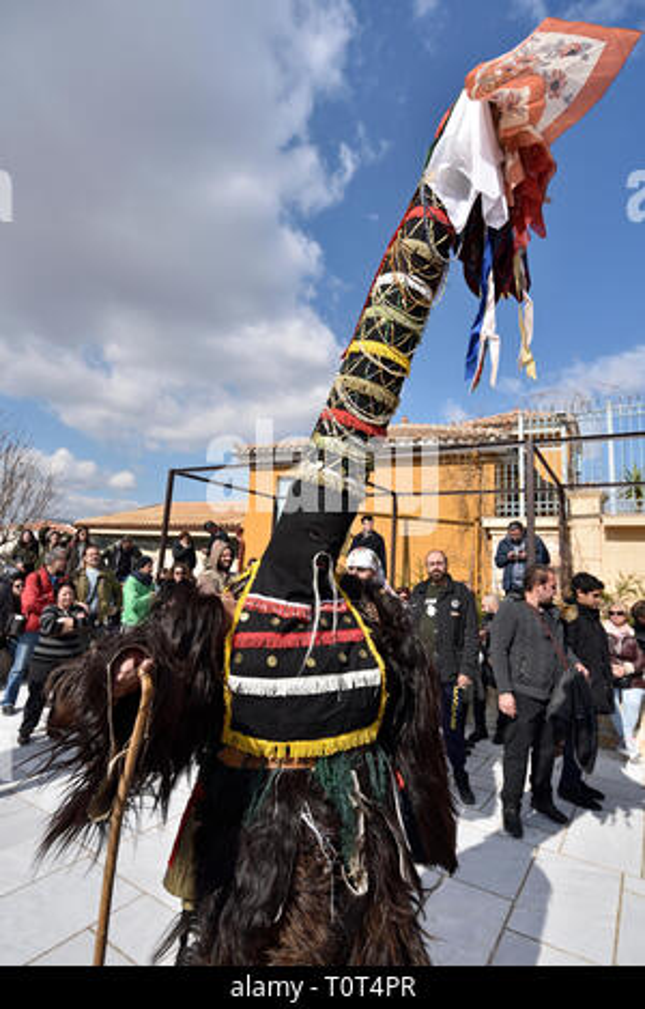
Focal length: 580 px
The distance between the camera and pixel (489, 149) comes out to 1.7m.
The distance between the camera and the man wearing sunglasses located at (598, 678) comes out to 4.5m.
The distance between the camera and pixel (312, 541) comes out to 1.7m.
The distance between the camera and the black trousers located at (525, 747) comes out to 3.7m.
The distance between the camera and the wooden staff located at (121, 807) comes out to 1.5m.
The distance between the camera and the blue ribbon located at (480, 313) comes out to 1.9m.
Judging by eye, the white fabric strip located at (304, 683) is 1.7m from the camera.
